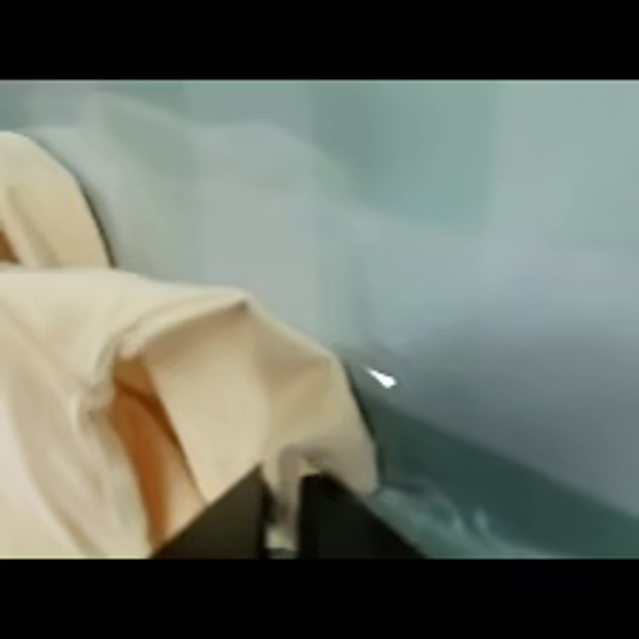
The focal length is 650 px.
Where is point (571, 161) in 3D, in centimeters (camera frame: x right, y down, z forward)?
(4.2, -2.8, 9.4)

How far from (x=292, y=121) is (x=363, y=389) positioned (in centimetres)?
5.9

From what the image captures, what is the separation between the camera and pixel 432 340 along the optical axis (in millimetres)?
126

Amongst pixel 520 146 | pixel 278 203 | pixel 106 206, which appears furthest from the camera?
pixel 106 206

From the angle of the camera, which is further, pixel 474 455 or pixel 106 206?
pixel 106 206

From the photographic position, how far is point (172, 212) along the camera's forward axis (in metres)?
0.175

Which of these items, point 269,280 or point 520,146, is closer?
point 520,146

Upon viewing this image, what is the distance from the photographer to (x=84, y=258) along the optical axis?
0.193 m

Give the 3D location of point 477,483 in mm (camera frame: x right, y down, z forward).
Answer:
(41, 26, 133)

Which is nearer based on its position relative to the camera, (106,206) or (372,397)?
(372,397)

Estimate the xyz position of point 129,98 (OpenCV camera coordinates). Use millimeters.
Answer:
(-38, -66, 169)

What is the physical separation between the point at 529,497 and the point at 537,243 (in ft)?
0.165

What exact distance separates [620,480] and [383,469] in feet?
0.171

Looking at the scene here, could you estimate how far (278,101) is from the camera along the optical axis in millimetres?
132

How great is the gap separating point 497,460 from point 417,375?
0.89 inches

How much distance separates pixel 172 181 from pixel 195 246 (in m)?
0.018

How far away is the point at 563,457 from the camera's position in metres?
0.115

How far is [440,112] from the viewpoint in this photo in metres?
0.105

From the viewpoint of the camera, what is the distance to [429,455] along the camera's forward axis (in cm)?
14.0

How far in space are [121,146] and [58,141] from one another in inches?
1.47

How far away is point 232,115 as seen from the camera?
0.470 feet

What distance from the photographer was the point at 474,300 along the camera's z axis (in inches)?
4.51

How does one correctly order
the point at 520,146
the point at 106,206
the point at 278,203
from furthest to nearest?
the point at 106,206
the point at 278,203
the point at 520,146
